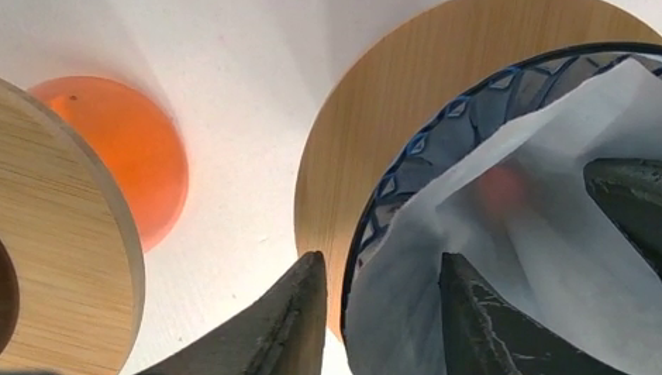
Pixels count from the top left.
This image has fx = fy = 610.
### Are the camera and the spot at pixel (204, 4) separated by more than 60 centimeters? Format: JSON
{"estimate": false}

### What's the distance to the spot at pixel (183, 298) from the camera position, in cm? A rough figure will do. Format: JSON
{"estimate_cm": 32}

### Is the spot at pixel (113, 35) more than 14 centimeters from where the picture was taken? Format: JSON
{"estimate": true}

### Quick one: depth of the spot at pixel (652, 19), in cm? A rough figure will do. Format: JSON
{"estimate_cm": 29}

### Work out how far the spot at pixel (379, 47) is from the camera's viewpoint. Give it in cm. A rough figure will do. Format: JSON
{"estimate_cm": 16}

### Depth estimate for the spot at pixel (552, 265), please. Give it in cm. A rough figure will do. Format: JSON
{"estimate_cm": 15}

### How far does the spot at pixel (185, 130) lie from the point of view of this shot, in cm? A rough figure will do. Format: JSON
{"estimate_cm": 30}

